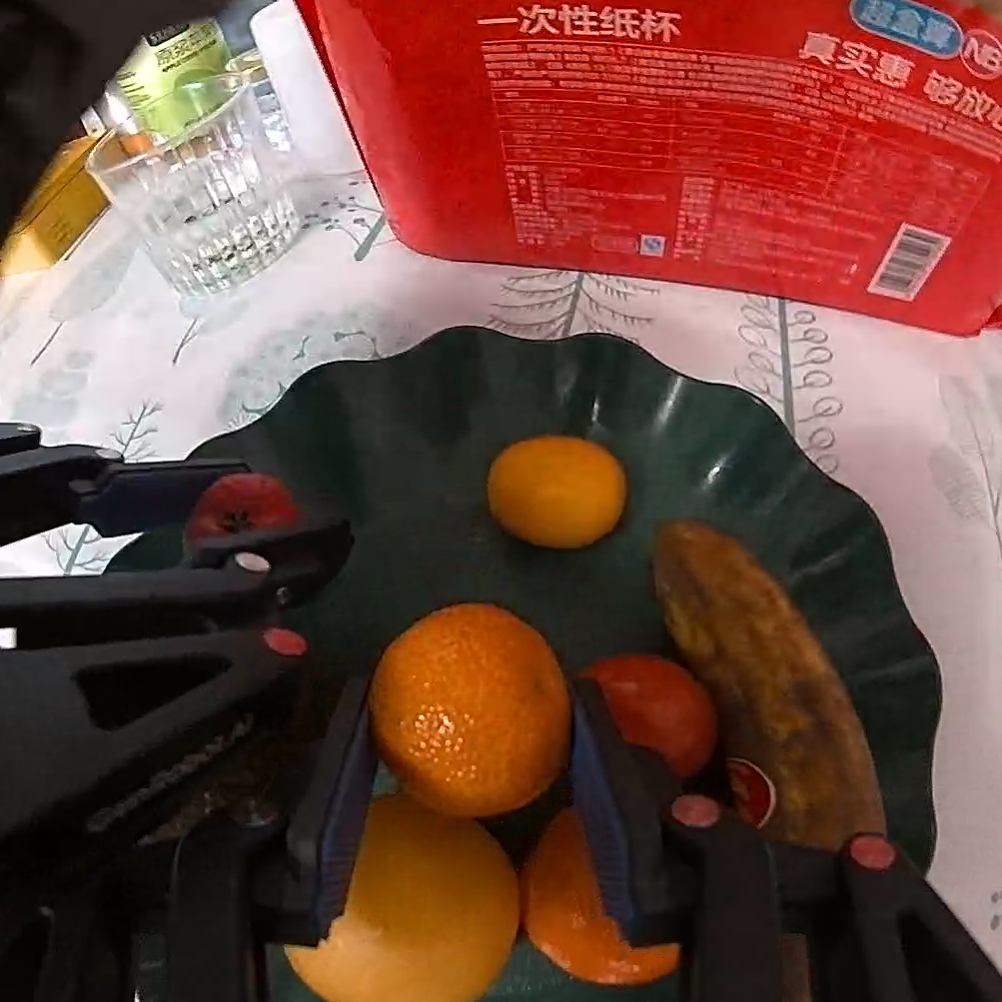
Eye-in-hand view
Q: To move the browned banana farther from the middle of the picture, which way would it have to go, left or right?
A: Right.
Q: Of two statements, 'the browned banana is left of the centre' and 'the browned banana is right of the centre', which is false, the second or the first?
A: The first.
